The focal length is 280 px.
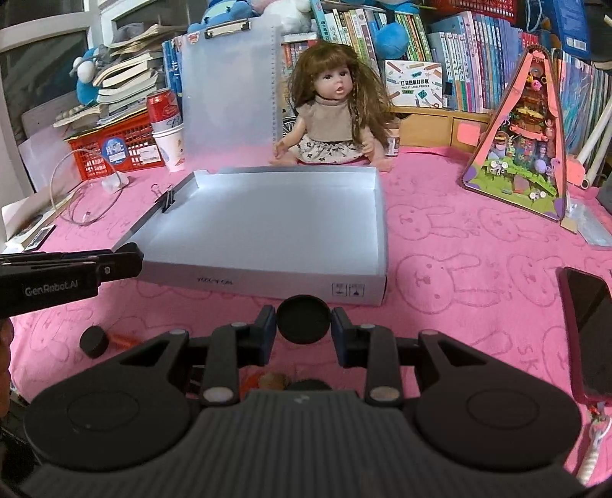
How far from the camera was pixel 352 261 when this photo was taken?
0.287 meters

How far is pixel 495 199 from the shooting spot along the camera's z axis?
1.200 feet

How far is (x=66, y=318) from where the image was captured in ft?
0.798

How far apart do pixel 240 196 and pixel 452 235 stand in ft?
0.980

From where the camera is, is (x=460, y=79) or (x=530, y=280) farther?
(x=460, y=79)

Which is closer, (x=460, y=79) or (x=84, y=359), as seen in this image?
(x=84, y=359)

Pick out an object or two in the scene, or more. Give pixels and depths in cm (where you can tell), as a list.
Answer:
- pink toy house (524, 145): 30.6 cm
- phone (584, 317)
- black round lid (303, 318): 15.6 cm

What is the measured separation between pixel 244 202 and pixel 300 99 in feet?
0.745

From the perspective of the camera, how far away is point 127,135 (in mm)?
589

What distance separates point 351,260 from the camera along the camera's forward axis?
289mm

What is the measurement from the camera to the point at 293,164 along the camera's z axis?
488 mm

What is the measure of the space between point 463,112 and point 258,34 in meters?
0.445

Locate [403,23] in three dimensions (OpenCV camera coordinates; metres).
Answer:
(0.208, -0.453, 0.430)

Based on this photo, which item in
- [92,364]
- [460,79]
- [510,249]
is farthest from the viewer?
[460,79]

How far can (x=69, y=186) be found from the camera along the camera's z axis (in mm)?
616

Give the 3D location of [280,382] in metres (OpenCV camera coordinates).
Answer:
(-0.015, 0.093, 0.176)

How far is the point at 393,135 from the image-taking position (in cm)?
48.4

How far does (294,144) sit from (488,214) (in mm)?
357
